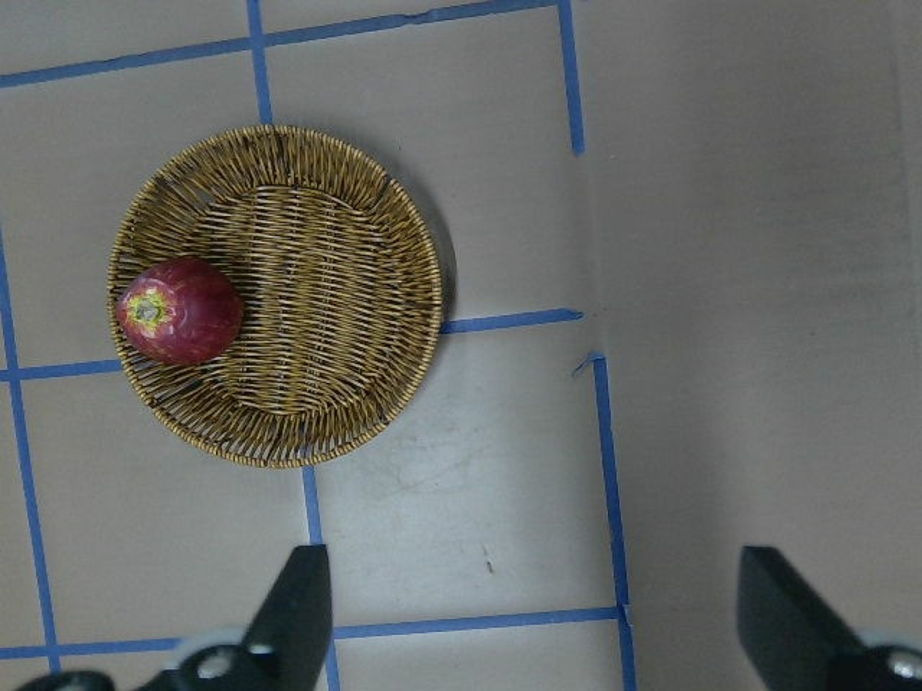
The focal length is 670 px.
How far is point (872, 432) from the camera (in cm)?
50.5
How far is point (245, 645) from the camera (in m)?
0.113
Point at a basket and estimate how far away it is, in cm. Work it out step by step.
Pixel: (333, 272)
Edges: (277, 125), (277, 467)
Apparent size = 467 - 125 = 342 px
True size ≈ 25.2 cm
Depth = focal length · true size / apparent size = 670 · 25.2 / 342 = 49.4 cm
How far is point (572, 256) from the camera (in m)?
0.514
